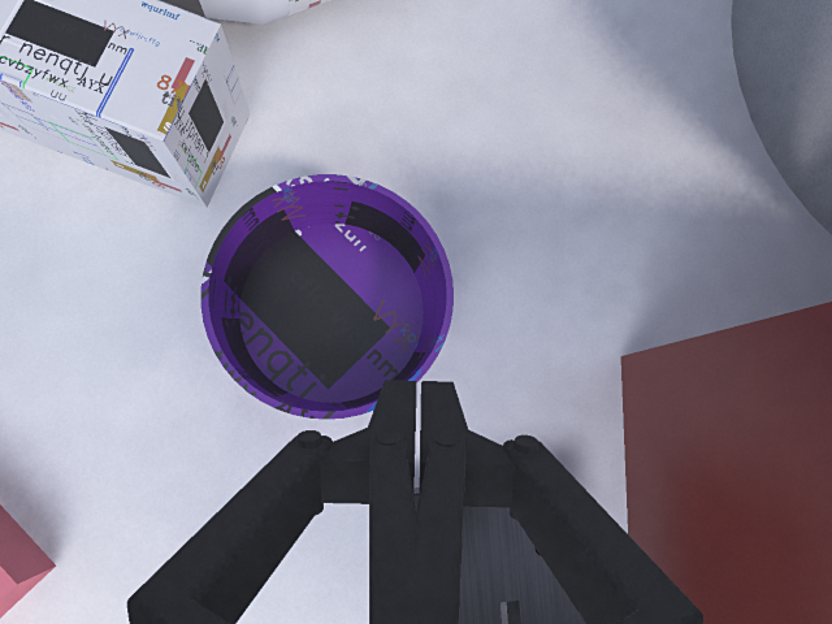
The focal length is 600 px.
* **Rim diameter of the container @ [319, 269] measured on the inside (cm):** 7.3 centimeters
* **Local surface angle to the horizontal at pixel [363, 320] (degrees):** 0 degrees
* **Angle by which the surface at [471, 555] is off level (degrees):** 0 degrees
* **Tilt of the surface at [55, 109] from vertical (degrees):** 0 degrees
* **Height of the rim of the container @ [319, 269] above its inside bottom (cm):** 3.1 centimeters
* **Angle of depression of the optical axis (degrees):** 78 degrees
